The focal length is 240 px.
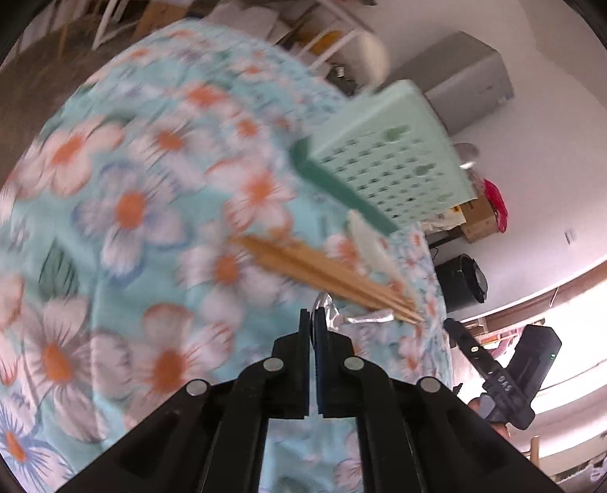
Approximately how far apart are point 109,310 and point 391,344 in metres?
0.238

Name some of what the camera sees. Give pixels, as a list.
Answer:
- metal spoon (378, 316)

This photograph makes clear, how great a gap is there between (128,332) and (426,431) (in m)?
0.121

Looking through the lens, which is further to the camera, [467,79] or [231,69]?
[467,79]

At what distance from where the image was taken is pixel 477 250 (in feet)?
5.056

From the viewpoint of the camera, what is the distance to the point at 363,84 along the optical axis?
6.188 ft

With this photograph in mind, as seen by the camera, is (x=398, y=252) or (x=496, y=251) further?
(x=496, y=251)

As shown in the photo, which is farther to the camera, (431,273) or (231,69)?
(431,273)

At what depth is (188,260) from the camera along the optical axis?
0.118 meters

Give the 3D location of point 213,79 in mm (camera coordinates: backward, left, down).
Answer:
(-183, 87, -162)

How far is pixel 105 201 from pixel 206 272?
0.225ft

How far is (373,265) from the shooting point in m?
0.254

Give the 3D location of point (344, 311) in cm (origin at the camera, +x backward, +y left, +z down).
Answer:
(-19.1, -3.4, 5.3)

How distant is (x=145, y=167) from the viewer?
0.112 metres

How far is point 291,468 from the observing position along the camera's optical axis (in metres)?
0.102

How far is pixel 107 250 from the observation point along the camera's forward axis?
0.088 metres

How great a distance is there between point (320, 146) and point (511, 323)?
8.676ft

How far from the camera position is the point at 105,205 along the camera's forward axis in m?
0.091
